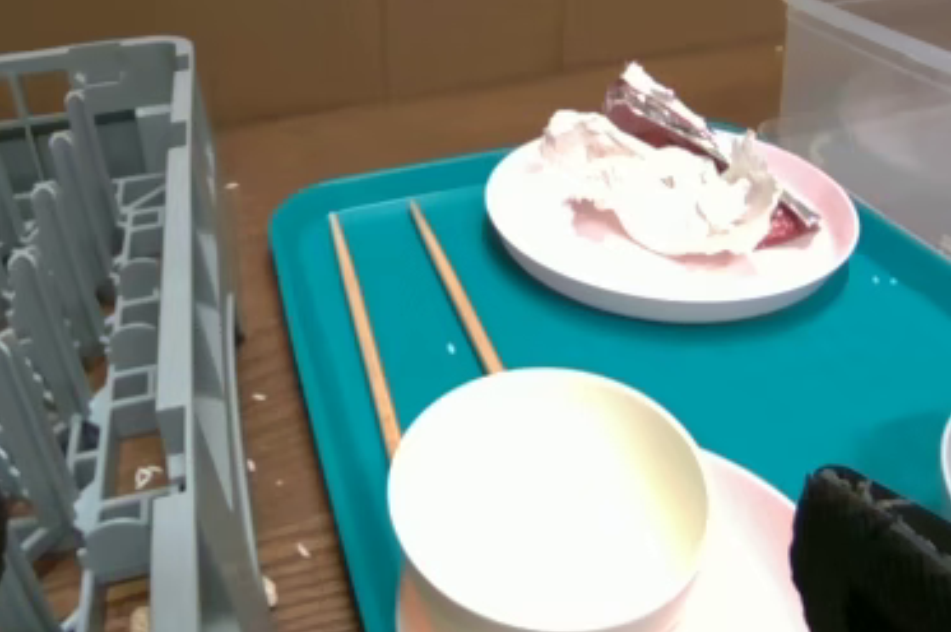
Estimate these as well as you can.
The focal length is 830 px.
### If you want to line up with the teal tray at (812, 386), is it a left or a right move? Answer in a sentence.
To bring the tool in line with the teal tray, nudge it right.

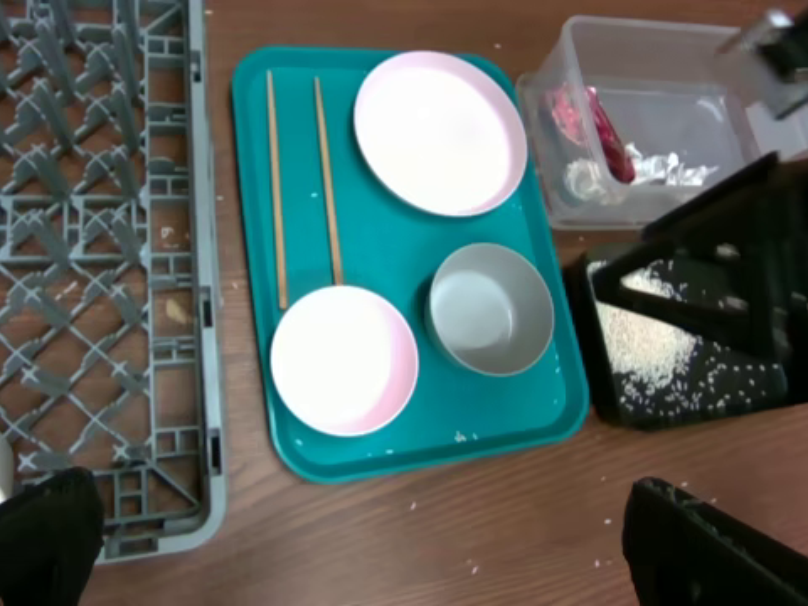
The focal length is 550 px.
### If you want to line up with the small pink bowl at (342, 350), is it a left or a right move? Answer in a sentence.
To bring the tool in line with the small pink bowl, nudge it left.

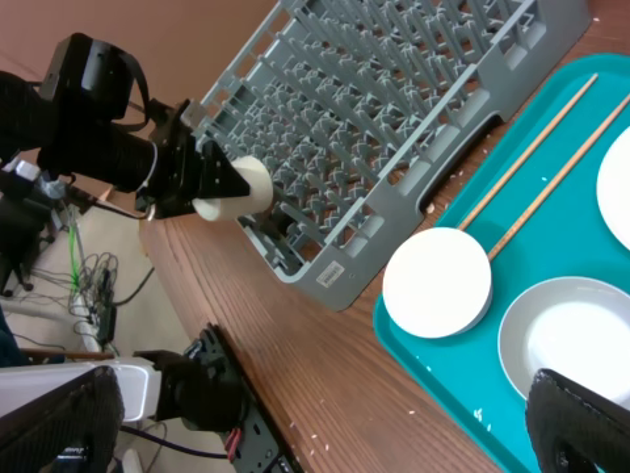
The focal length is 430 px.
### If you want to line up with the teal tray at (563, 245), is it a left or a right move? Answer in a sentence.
To bring the tool in line with the teal tray, nudge it right.

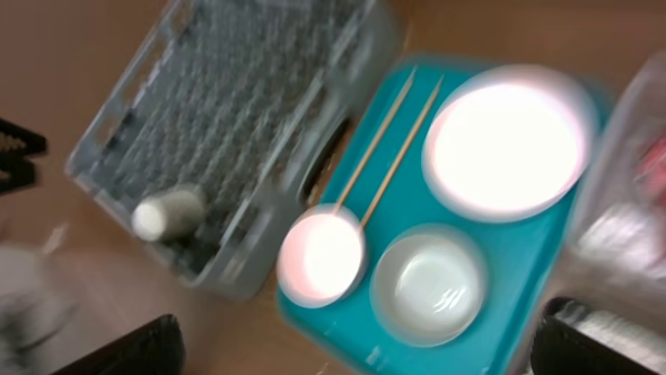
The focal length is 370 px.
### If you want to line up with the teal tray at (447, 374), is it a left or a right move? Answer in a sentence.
To bring the tool in line with the teal tray, nudge it right.

